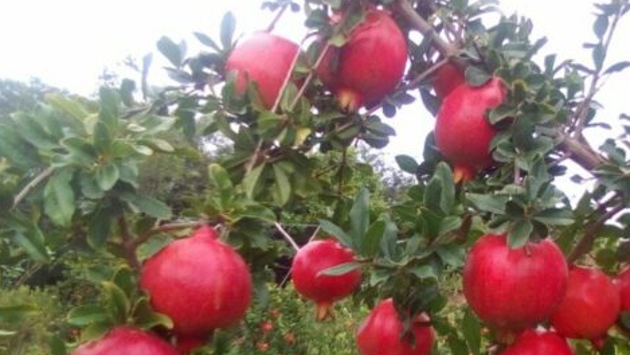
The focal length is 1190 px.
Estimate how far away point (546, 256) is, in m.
0.92
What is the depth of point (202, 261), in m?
0.90
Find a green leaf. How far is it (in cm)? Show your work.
Location: (61, 198)
Opposite edges: (61, 170), (61, 226)
Size in the image = 226 - 170 = 56 px
Real size ≈ 4.1 cm
Distance from the camera = focal length · real size / size in the image = 1190 · 4.1 / 56 = 87.1 cm
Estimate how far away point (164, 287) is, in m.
0.90
